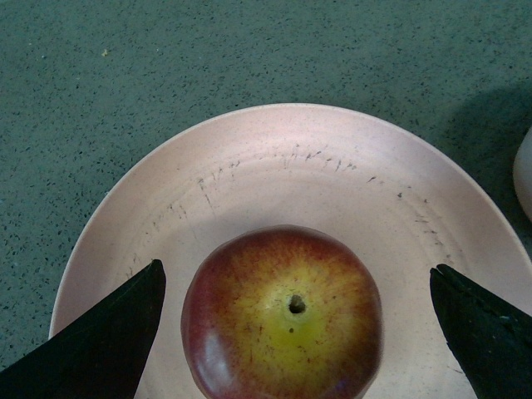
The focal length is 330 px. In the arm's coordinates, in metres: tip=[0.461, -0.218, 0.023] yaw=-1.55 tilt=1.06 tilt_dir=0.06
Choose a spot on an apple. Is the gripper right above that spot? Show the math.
Apple: at (281, 316)
Where the gripper would land: (293, 279)
Gap right in the picture ≈ -0.004 m
Gap up in the picture ≈ -0.011 m
Picture right, in the arm's axes = (cos(yaw), sin(yaw)) = (cos(-1.55), sin(-1.55)) = (0.021, -1.000)
Picture up, in the arm's axes = (-sin(yaw), cos(yaw)) = (1.000, 0.021)
Move = gap right · picture right + gap up · picture up = -0.004 · (0.021, -1.000) + (-0.011) · (1.000, 0.021) = (-0.011, 0.004) m
Target = tip + move = (0.461, -0.218) + (-0.011, 0.004) = (0.450, -0.214) m
Length of the move = √((-0.011)² + 0.004²) = 0.012 m
Lined up (within 0.02 m)? 0.012 < 0.02, so yes
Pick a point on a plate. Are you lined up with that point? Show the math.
Plate: at (341, 172)
Where the gripper would land: (293, 279)
Gap right in the picture ≈ 0.034 m
Gap up in the picture ≈ 0.086 m
Picture right, in the arm's axes = (cos(yaw), sin(yaw)) = (cos(-1.55), sin(-1.55)) = (0.021, -1.000)
Picture up, in the arm's axes = (-sin(yaw), cos(yaw)) = (1.000, 0.021)
Move = gap right · picture right + gap up · picture up = 0.034 · (0.021, -1.000) + 0.086 · (1.000, 0.021) = (0.087, -0.032) m
Target = tip + move = (0.461, -0.218) + (0.087, -0.032) = (0.548, -0.250) m
Length of the move = √(0.087² + (-0.032)²) = 0.093 m
Lined up (within 0.02 m)? 0.093 ≥ 0.02, so no
